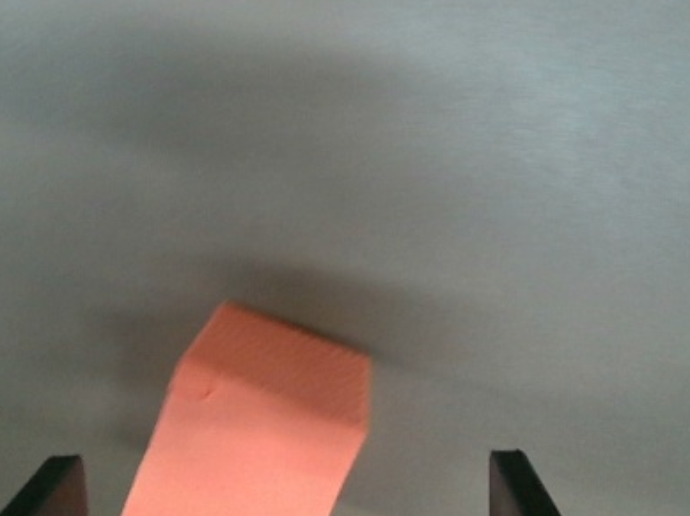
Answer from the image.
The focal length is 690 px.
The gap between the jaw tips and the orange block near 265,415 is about 3.8 centimeters.
